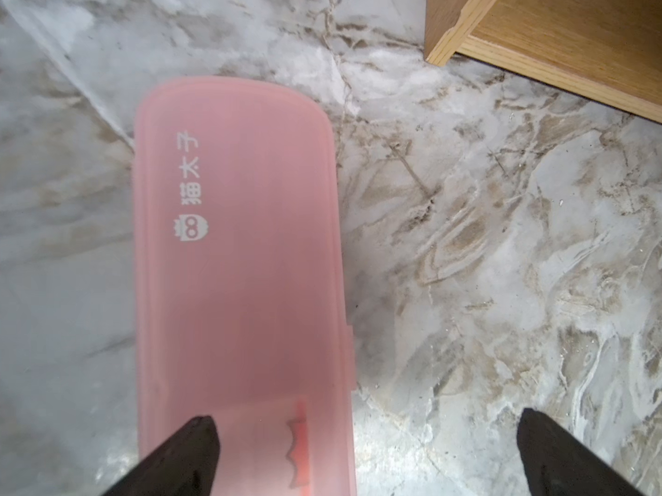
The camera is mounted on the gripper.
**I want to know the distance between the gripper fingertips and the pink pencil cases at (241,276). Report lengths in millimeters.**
That's about 67 mm.

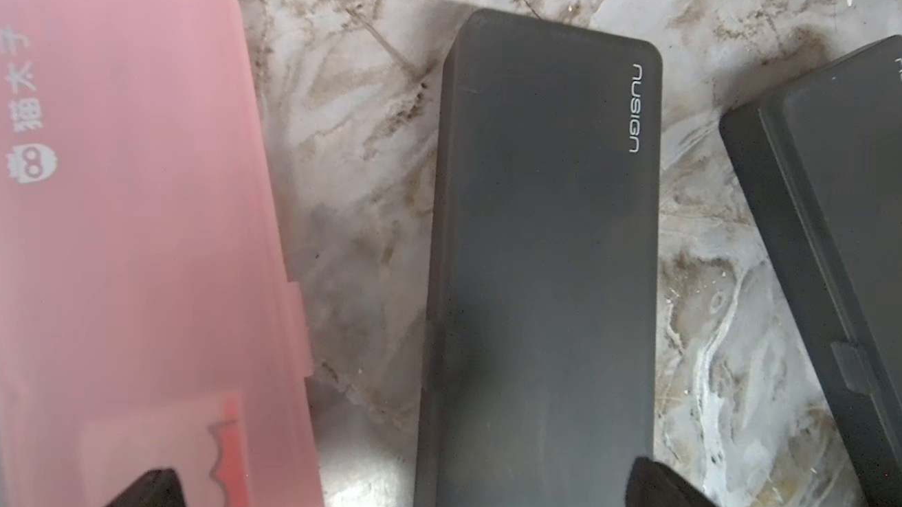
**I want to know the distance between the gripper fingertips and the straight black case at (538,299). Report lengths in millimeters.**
That's about 63 mm.

